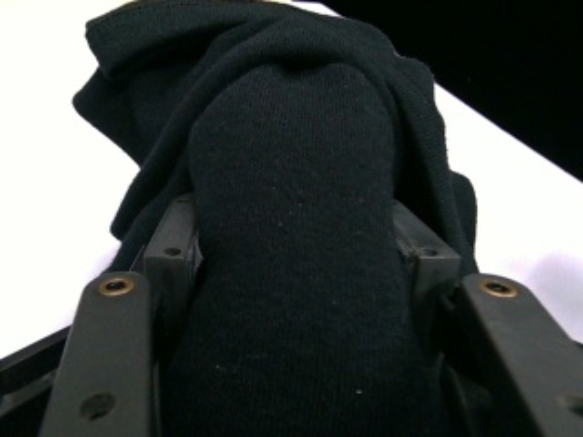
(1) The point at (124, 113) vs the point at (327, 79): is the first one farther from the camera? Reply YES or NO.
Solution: YES
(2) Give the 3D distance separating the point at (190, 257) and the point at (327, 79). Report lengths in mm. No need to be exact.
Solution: 49
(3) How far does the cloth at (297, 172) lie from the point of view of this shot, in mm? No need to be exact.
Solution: 78
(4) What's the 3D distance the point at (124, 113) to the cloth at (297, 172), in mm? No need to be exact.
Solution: 82
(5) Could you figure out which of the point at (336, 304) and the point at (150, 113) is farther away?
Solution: point at (150, 113)
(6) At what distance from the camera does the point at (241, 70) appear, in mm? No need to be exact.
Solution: 90
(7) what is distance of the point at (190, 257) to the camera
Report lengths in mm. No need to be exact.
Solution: 74
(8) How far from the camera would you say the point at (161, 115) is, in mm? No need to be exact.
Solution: 115
